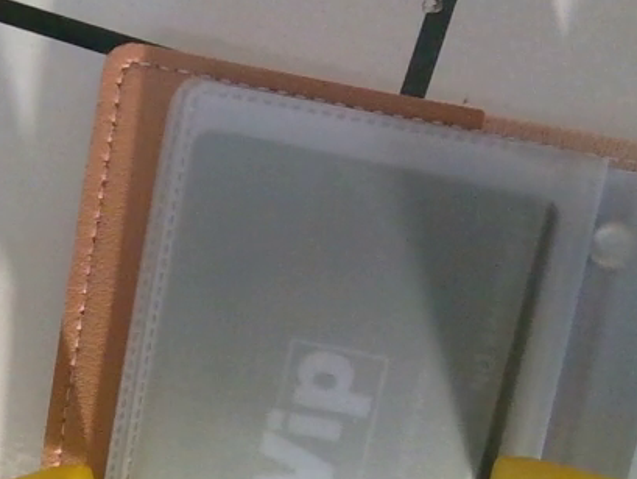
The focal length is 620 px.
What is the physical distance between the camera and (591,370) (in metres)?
0.09

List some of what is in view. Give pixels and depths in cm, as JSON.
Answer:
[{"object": "grey card", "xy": [324, 403], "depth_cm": 9.3}]

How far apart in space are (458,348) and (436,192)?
2.4 cm

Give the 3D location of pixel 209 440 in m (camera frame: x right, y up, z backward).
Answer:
(-0.017, -0.031, -0.093)

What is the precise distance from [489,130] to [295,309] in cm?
4.0

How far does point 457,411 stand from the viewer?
0.307ft

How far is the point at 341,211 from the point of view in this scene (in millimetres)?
93

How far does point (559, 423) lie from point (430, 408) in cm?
2.0

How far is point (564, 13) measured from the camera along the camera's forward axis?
0.325 ft

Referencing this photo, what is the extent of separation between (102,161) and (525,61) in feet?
0.22

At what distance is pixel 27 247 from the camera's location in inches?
3.95

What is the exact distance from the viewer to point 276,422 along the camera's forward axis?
9.3cm

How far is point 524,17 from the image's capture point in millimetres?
99

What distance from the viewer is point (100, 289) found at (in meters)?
0.10

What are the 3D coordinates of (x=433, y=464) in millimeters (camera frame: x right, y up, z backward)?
(18, -34, -94)
